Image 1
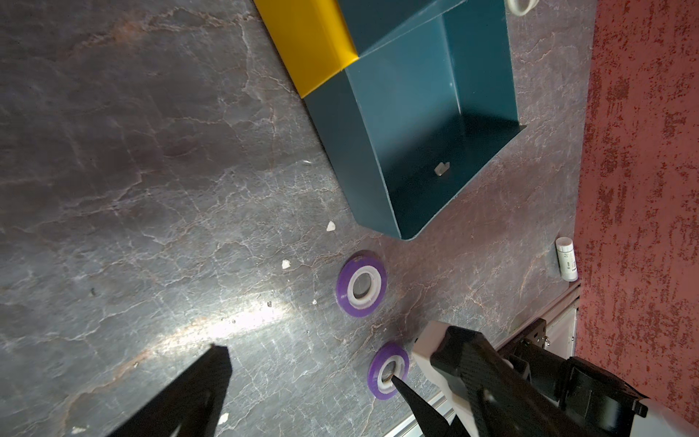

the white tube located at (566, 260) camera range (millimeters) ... 487
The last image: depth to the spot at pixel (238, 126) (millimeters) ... 169
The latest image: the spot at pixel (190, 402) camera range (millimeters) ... 72
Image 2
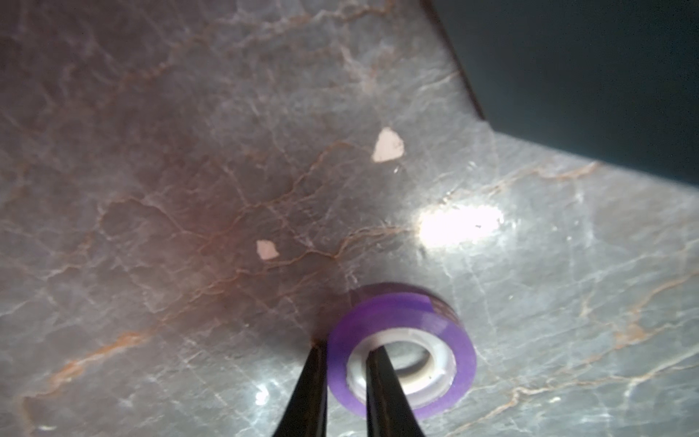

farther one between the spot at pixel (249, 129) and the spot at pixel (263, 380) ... spot at pixel (263, 380)
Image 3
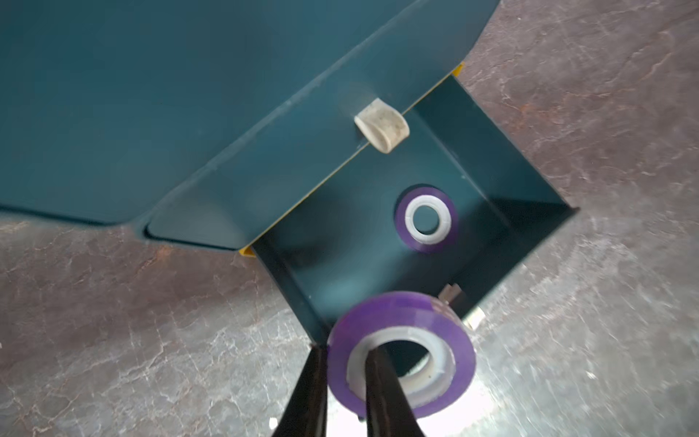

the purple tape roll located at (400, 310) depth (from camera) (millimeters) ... 80
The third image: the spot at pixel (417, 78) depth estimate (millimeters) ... 130
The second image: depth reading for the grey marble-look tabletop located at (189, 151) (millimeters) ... 69
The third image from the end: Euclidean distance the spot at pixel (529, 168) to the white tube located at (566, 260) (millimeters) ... 226
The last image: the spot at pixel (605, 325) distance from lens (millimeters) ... 208
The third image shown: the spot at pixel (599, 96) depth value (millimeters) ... 248
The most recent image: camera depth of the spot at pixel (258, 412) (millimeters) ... 193
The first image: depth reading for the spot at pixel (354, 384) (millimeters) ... 249
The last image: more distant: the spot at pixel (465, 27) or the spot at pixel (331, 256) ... spot at pixel (331, 256)
